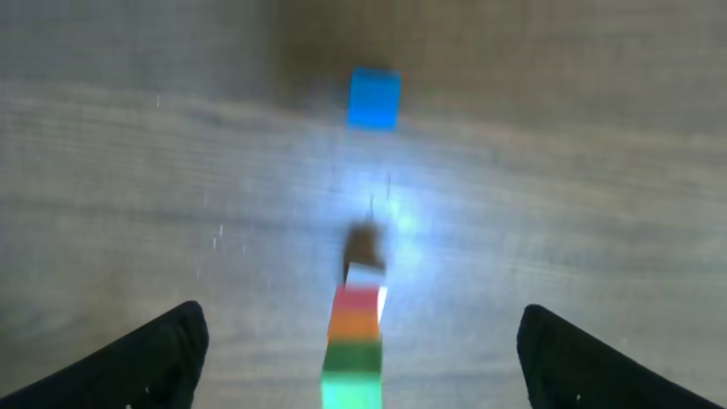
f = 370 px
My fingers need to get to the plain blue cube located at (377, 83). Left or right, up or down, forward or back, by how much each? Measure in inches. A rough figure will do. Format: JSON Positive means right and up and forward.
Answer: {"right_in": 0, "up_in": 2, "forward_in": 5}
